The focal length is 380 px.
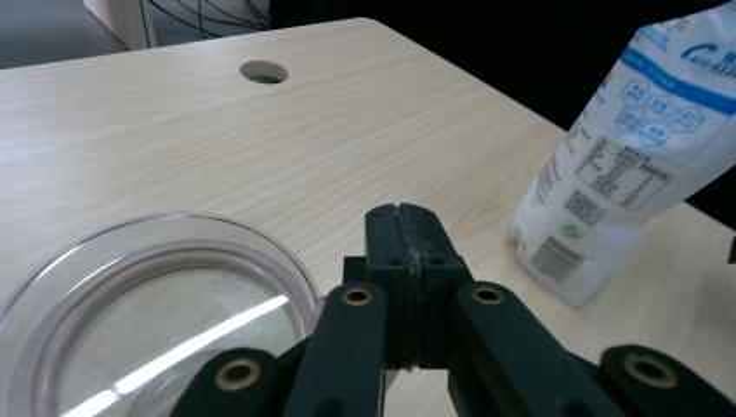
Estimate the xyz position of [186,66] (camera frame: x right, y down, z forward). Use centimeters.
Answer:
(-17.4, -13.7, 36.2)

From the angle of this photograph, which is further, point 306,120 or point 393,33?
point 393,33

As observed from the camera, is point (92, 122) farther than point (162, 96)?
No

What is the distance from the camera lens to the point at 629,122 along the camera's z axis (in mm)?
188

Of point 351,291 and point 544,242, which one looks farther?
point 544,242

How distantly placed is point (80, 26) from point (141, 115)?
147.7 cm

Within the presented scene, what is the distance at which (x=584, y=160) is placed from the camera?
0.210 m

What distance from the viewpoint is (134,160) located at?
0.870ft

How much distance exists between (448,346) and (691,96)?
17.8cm

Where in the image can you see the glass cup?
(157, 304)

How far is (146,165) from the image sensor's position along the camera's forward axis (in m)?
0.264

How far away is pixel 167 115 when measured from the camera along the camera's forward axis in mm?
307

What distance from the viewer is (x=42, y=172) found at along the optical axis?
24.0 centimetres

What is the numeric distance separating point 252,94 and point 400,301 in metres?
0.321

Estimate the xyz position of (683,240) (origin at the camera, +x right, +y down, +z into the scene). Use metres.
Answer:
(0.295, 0.030, 0.347)

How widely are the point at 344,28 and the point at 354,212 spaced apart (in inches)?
13.19

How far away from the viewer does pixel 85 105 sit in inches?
11.57

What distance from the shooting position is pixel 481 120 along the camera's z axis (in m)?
0.415
